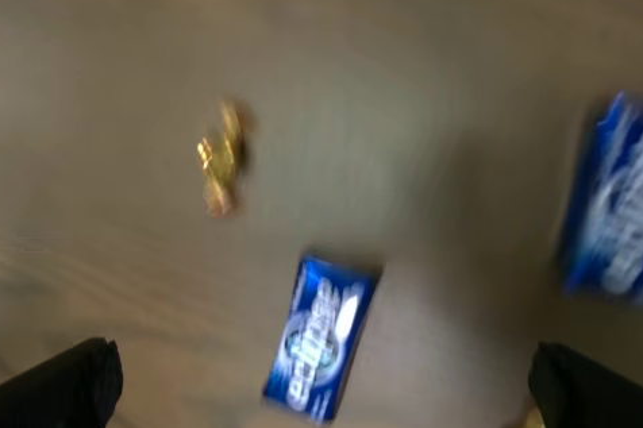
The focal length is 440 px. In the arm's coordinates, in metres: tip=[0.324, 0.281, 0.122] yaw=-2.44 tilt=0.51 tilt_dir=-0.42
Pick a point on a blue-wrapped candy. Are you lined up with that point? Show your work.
Blue-wrapped candy: at (320, 338)
Where the gripper would land: (392, 259)
Error right in the picture ≈ -0.028 m
Error up in the picture ≈ -0.034 m
Picture right, in the arm's axes = (cos(yaw), sin(yaw)) = (cos(-2.44), sin(-2.44)) = (-0.764, -0.645)
Picture up, in the arm's axes = (-sin(yaw), cos(yaw)) = (0.645, -0.764)
Move = error right * picture right + error up * picture up = -0.028 * (-0.764, -0.645) + (-0.034) * (0.645, -0.764) = (-0.001, 0.044) m
Goal = tip + move = (0.324, 0.281) + (-0.001, 0.044) = (0.323, 0.325) m
Length of the move = sqrt((-0.001)^2 + 0.044^2) = 0.044 m
Lined up (within 0.02 m)? 0.044 >= 0.02, so no
